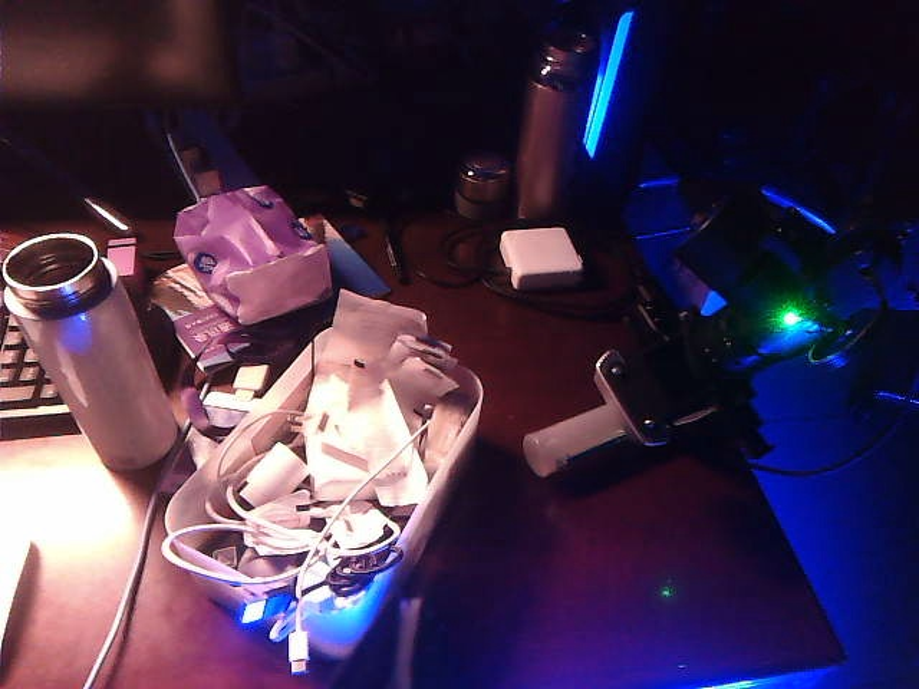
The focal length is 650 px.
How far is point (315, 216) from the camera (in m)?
0.77
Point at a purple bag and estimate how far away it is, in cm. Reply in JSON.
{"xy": [253, 257], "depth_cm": 60.4}
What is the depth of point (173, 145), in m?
0.70
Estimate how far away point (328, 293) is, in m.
0.66
